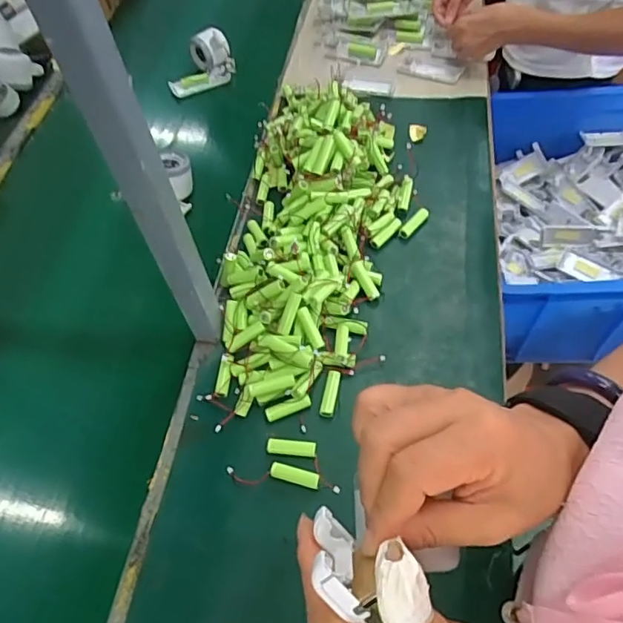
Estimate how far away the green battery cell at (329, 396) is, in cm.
58.0
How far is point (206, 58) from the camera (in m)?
0.945
